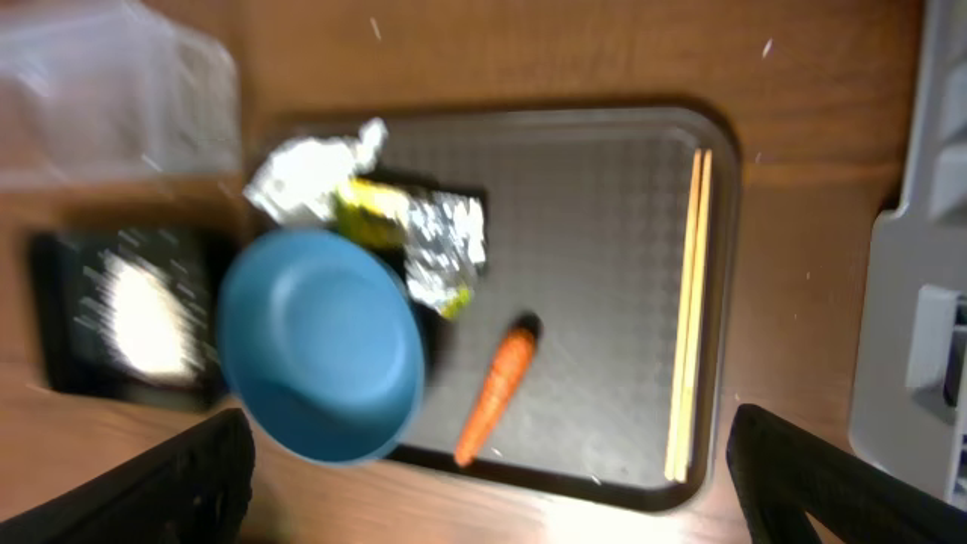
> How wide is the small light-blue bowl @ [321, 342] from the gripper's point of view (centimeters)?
18.4 centimetres
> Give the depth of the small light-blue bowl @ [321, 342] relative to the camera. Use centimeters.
That's 46.3 centimetres.
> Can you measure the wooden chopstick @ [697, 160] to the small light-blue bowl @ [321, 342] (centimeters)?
Roughly 35.5 centimetres.
